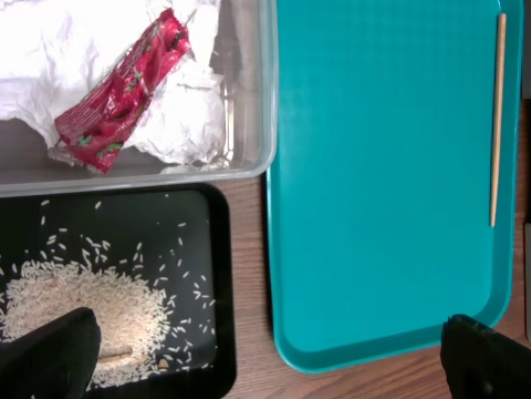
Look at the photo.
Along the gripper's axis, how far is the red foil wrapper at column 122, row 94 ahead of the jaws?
about 18.6 centimeters
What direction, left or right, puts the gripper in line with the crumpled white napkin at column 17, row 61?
left
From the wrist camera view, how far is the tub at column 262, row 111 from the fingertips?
about 16.7 centimeters
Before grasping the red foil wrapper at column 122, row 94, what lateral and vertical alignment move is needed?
left by 10.5 centimeters, up by 2.9 centimeters
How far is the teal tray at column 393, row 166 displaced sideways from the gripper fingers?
right by 12.8 centimeters
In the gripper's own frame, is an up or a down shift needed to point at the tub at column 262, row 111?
up
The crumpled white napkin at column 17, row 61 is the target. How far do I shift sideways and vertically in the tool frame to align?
left by 18.2 centimeters, up by 5.0 centimeters
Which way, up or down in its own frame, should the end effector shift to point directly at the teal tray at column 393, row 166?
down
